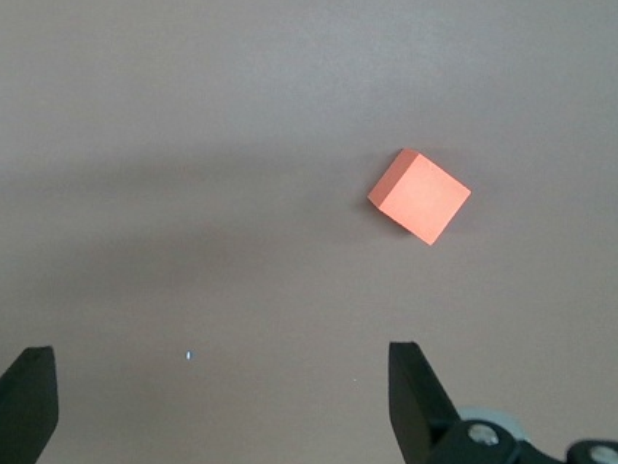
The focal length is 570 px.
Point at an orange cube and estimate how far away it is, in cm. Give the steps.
Position in the image: (413, 193)
Edges: (386, 172), (451, 219)
Size in pixels = √((451 - 386)² + (219 - 172)²) = 80 px
Actual size ≈ 7.3 cm
Distance = focal length × actual size / size in pixels = 570 × 7.3 / 80 = 52.0 cm
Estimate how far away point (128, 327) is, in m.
0.58
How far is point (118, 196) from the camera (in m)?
0.57
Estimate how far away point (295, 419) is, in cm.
58.4
